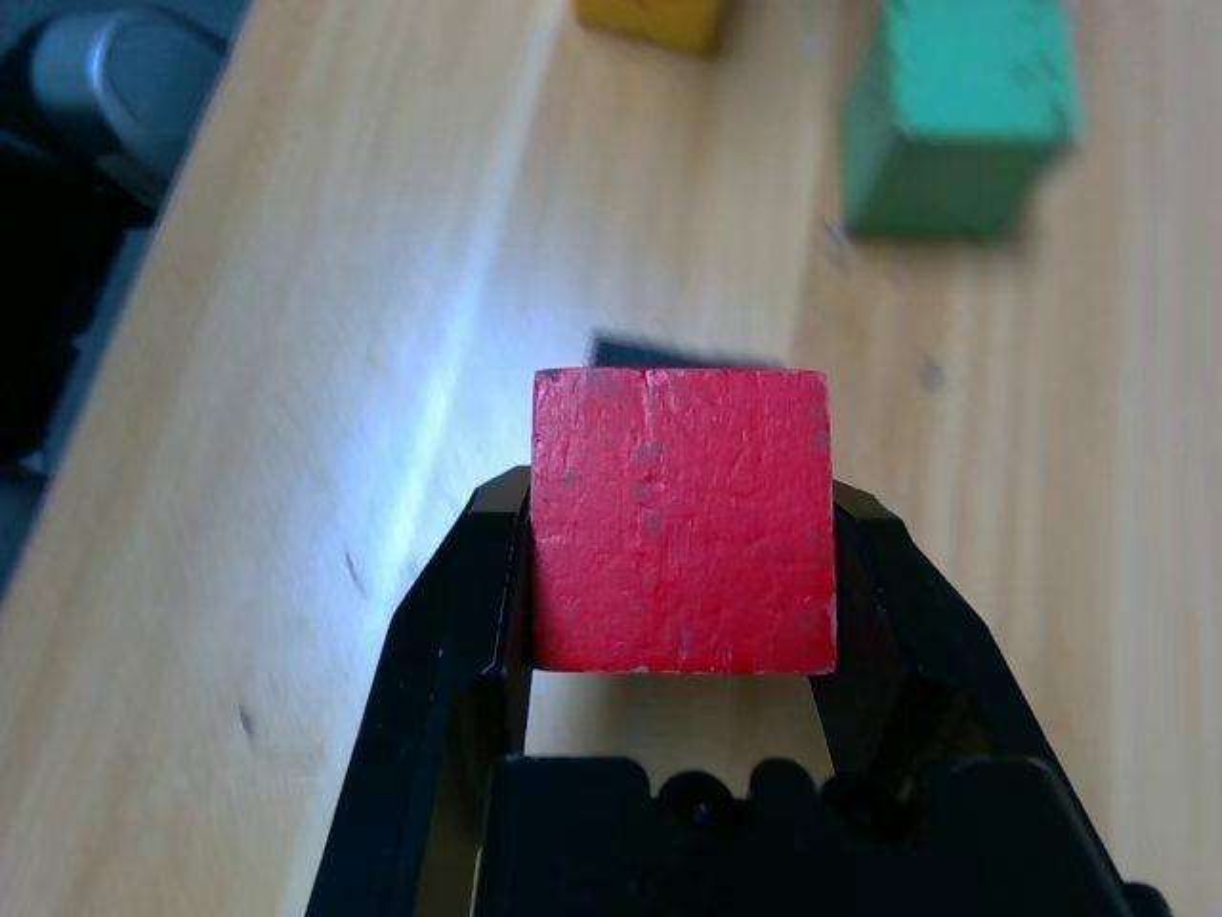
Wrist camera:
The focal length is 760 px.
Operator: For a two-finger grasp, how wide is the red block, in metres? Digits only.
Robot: 0.042
